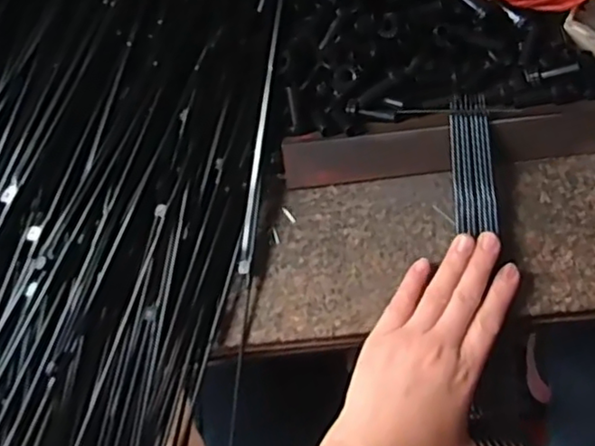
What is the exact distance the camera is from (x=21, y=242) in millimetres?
435

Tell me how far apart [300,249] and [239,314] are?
5.9 cm

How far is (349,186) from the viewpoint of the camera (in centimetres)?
47.5

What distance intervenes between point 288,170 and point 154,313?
5.09 inches

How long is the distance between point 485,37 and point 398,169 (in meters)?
0.126

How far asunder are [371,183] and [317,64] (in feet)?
0.328

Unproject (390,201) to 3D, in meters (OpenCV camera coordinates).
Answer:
(0.071, -0.017, 0.468)

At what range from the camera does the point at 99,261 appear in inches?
16.79

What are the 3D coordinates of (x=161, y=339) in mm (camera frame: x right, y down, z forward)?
(-80, 69, 439)

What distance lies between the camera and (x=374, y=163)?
466mm

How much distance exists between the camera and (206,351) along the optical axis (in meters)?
0.455

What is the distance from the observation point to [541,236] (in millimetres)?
441

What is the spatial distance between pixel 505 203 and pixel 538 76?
0.104 m

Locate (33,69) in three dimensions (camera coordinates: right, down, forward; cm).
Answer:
(-17.2, -10.7, 45.1)

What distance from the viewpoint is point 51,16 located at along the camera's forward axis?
1.486 ft

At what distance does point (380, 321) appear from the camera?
43.6cm

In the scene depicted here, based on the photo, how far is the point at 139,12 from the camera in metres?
0.454

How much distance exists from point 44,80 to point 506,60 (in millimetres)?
334
